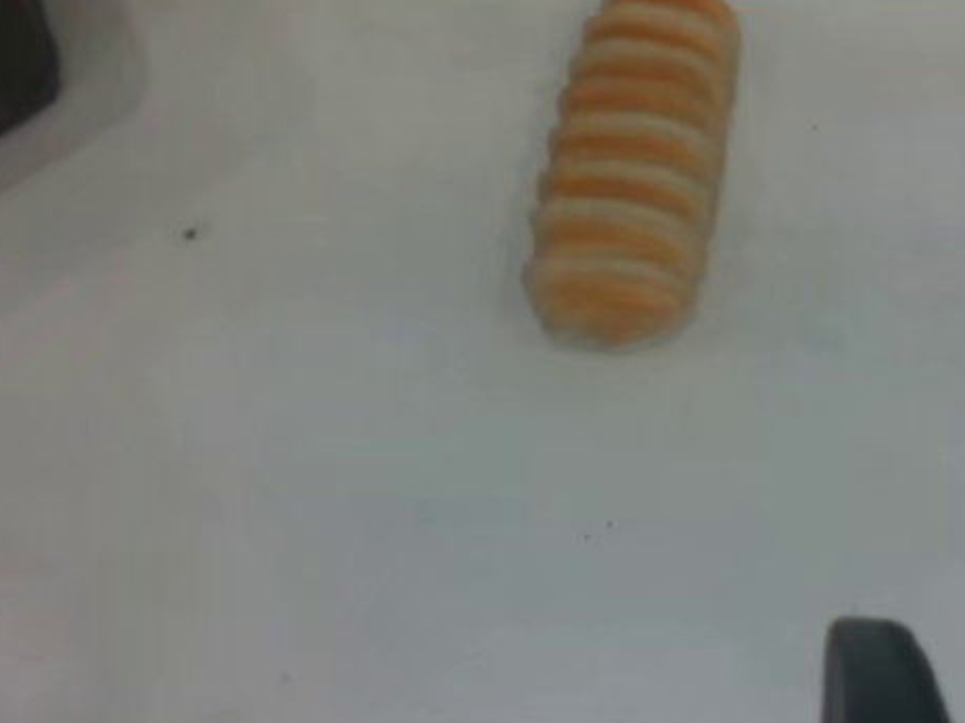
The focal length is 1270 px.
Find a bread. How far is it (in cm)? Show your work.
Location: (629, 187)
Opposite edges: (549, 144), (722, 174)
Size in the image = √((722 - 549)² + (174 - 144)²) = 176 px
Actual size ≈ 6.3 cm
Distance = focal length · actual size / size in the image = 1270 · 6.3 / 176 = 45.5 cm
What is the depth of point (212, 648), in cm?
43.0
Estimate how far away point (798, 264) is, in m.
0.48
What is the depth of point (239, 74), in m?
0.51
